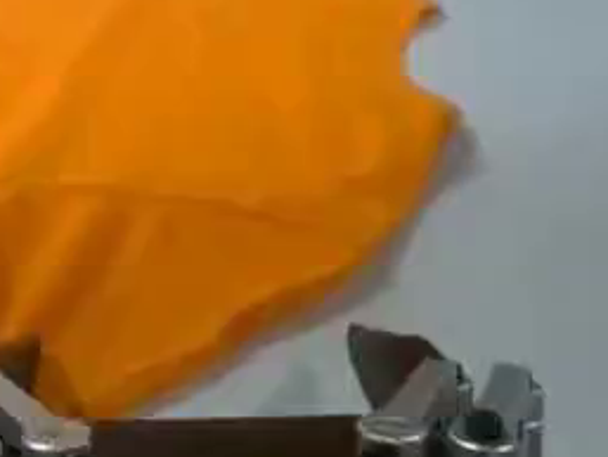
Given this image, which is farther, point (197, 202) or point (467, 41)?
point (467, 41)

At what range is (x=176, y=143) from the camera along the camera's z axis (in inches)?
13.16

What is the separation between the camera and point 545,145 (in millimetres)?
375

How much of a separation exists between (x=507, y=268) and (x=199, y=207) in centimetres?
11.4

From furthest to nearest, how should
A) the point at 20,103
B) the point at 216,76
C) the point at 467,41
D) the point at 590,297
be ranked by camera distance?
the point at 467,41
the point at 216,76
the point at 20,103
the point at 590,297

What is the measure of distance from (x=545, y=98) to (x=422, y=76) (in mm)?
61

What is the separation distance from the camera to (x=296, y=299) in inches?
10.62

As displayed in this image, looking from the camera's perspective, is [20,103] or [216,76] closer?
[20,103]

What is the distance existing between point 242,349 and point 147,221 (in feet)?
0.211

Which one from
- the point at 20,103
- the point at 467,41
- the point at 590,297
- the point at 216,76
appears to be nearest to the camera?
the point at 590,297

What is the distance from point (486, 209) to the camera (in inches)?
12.95

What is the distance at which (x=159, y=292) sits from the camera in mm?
257

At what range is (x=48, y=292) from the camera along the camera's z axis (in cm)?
24.7

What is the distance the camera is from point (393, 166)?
33.7 cm

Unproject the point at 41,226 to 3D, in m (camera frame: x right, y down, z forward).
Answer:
(-0.095, -0.001, 0.273)

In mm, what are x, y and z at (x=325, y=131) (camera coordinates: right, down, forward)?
(8, -44, 354)

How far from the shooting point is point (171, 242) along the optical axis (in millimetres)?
276

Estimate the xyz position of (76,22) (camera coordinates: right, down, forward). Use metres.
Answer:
(-0.127, -0.115, 0.418)

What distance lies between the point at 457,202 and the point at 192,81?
140 millimetres

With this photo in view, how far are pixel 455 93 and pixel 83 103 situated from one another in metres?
0.185

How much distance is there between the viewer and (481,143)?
1.215 ft

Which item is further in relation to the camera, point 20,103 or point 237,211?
point 20,103

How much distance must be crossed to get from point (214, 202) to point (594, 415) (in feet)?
0.477
